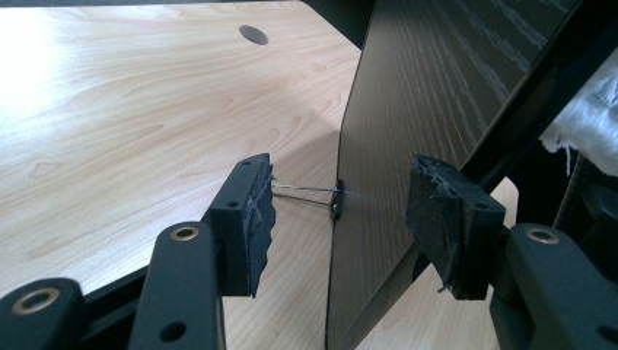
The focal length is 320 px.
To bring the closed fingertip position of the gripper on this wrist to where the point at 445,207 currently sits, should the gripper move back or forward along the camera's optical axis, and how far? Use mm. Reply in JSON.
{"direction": "back", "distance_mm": 29}

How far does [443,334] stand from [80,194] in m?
0.344

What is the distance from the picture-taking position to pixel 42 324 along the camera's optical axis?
4.9 centimetres

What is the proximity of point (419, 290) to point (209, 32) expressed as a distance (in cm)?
42.7

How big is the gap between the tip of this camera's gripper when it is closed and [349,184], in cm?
19.2

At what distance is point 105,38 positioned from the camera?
13.59 inches

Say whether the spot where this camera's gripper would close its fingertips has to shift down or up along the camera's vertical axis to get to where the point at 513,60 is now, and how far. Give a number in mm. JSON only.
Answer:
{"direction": "up", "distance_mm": 32}

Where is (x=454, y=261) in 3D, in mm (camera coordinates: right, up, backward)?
(36, -22, -79)

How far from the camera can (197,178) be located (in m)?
0.289

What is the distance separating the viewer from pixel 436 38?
0.160 metres

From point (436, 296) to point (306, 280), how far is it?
0.509 ft

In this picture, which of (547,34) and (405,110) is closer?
(547,34)

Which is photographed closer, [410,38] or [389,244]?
[389,244]

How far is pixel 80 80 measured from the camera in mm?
295

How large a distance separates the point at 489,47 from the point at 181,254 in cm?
10.2

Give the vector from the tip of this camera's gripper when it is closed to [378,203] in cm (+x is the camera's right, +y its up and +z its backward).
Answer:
(3.3, -1.6, -8.5)

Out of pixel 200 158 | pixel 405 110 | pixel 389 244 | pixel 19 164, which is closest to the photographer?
pixel 389 244

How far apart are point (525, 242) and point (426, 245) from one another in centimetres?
3.2

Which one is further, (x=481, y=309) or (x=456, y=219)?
(x=481, y=309)

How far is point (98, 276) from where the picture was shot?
0.208 meters

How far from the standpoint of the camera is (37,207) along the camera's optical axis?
0.216 m

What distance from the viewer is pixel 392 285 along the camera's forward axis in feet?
0.471

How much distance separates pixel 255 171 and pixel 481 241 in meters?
0.063

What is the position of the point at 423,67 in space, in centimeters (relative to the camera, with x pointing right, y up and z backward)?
(6.2, 5.8, -17.1)

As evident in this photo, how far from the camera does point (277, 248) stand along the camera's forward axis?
0.929ft

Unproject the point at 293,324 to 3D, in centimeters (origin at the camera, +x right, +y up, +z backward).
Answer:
(-1.2, -11.8, -24.8)

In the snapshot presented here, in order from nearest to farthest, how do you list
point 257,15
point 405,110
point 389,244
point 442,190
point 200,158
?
point 442,190
point 389,244
point 405,110
point 200,158
point 257,15
